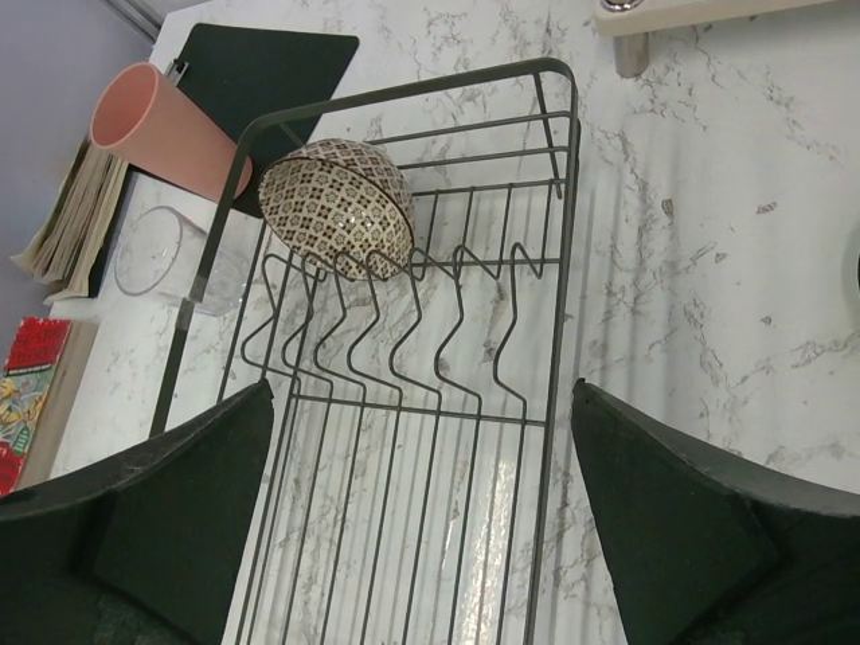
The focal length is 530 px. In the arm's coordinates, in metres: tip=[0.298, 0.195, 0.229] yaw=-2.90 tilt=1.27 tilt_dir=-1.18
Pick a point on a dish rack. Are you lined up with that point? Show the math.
Dish rack: pixel (398, 530)
Where the gripper would land if lowered straight down: (576, 467)
Gap right in the image ≈ -0.127 m
Gap up in the image ≈ -0.037 m
Image right, in the arm's axes = (cos(yaw), sin(yaw)) = (cos(-2.90), sin(-2.90)) = (-0.971, -0.239)
Image up, in the arm's axes = (-sin(yaw), cos(yaw)) = (0.239, -0.971)
Move = gap right × image right + gap up × image up = -0.127 × (-0.971, -0.239) + (-0.037) × (0.239, -0.971) = (0.114, 0.066) m
New position = tip + move = (0.298, 0.195) + (0.114, 0.066) = (0.412, 0.261) m
Length of the move = √(0.114² + 0.066²) = 0.132 m
Lined up (within 0.02 m)? 0.132 ≥ 0.02, so no
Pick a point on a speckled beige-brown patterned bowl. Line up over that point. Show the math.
Speckled beige-brown patterned bowl: pixel (336, 198)
Where the gripper would land if lowered straight down: (576, 467)
Gap right in the image ≈ -0.115 m
Gap up in the image ≈ 0.168 m
Image right, in the arm's axes = (cos(yaw), sin(yaw)) = (cos(-2.90), sin(-2.90)) = (-0.971, -0.239)
Image up, in the arm's axes = (-sin(yaw), cos(yaw)) = (0.239, -0.971)
Move = gap right × image right + gap up × image up = -0.115 × (-0.971, -0.239) + 0.168 × (0.239, -0.971) = (0.152, -0.136) m
New position = tip + move = (0.298, 0.195) + (0.152, -0.136) = (0.450, 0.059) m
Length of the move = √(0.152² + (-0.136)²) = 0.204 m
Lined up before moving (within 0.02 m)? 0.204 ≥ 0.02, so no
